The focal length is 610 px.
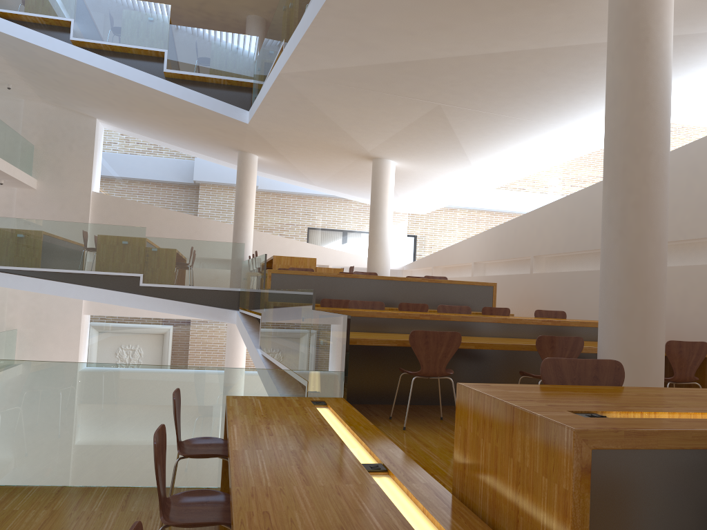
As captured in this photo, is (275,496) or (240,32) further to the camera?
(240,32)

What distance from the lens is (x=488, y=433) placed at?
194 cm

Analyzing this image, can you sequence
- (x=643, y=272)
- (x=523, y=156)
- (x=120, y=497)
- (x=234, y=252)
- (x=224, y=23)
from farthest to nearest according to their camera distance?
(x=224, y=23)
(x=234, y=252)
(x=523, y=156)
(x=643, y=272)
(x=120, y=497)

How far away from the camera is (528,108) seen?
7.48m

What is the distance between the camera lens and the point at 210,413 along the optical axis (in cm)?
395

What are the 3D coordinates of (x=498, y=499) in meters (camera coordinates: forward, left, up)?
(1.85, -0.44, -0.71)

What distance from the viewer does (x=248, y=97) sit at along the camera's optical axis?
10.8 meters

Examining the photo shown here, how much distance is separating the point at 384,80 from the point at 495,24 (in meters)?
2.01

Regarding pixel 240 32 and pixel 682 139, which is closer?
pixel 682 139

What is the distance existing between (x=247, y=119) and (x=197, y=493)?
28.4 feet

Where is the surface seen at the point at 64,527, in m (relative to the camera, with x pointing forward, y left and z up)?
(3.18, 1.50, -1.36)

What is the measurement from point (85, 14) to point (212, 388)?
8.49m

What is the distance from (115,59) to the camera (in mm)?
10312

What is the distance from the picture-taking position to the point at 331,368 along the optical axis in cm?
442

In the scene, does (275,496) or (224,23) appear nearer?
(275,496)

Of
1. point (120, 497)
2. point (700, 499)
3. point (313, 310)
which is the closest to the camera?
point (700, 499)

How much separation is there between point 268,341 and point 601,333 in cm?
399

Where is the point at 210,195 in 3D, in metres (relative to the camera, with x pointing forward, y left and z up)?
(14.88, 3.46, 1.69)

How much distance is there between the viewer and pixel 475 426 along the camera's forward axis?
2.04 meters

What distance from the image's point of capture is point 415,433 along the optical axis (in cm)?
413

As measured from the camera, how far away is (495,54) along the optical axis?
6.10 m

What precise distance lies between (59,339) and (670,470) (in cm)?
1426

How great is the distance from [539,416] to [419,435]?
254cm
